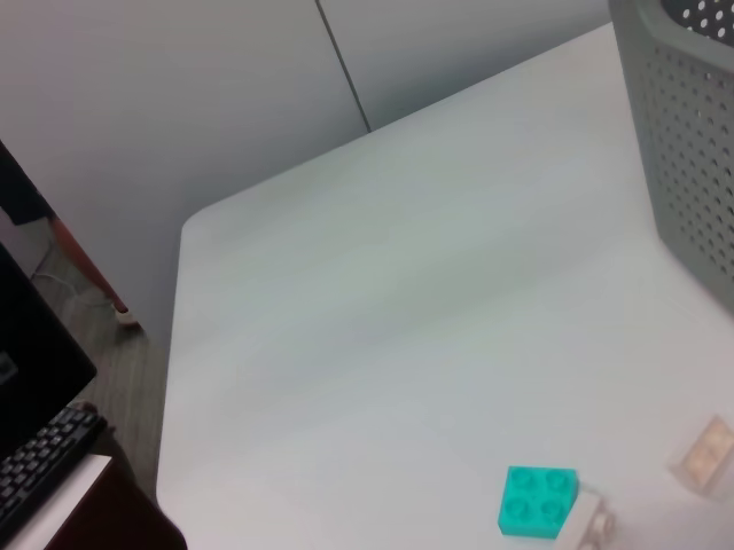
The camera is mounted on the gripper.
how about pixel <364, 311>, is it farther than 700 millimeters from the camera
Answer in JSON.
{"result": false}
I'd like the distance from the camera to pixel <635, 305>. Use mm. Roughly is fine. Answer in JSON.
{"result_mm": 397}
Which of the two, pixel <140, 497> or pixel <685, 103>, is further from the camera? Answer in JSON.
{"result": "pixel <140, 497>"}
